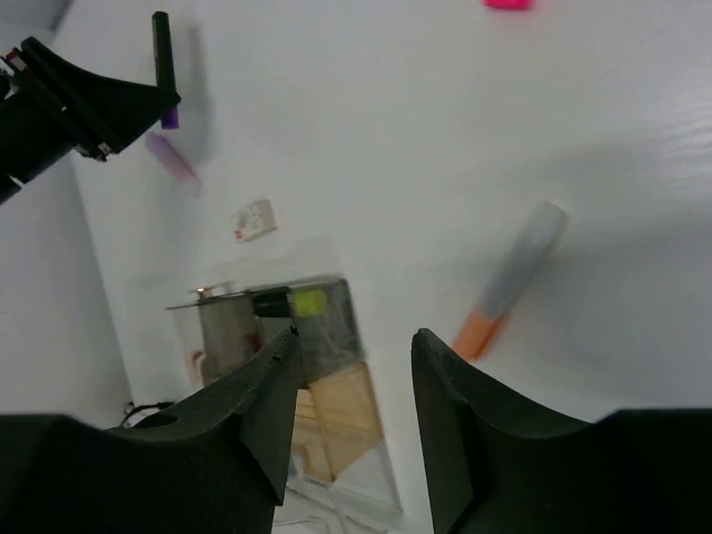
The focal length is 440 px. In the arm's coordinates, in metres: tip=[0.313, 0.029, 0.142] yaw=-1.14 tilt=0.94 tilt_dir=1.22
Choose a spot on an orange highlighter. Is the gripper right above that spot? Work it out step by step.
Orange highlighter: at (542, 230)
Spot straight below the gripper: (537, 262)
Offset right in the image: about 0.001 m
Offset up in the image: about 0.018 m
Image right, in the arm's axes = (cos(yaw), sin(yaw)) = (cos(-1.14), sin(-1.14)) = (0.418, -0.909)
Image up, in the arm's axes = (-sin(yaw), cos(yaw)) = (0.909, 0.418)
Move = offset right * image right + offset up * image up = 0.001 * (0.418, -0.909) + 0.018 * (0.909, 0.418) = (0.017, 0.007) m
Goal = tip + move = (0.313, 0.029) + (0.017, 0.007) = (0.330, 0.036) m
Distance to move = sqrt(0.017^2 + 0.007^2) = 0.018 m
Lined up (within 0.02 m)? 0.018 < 0.02, so yes
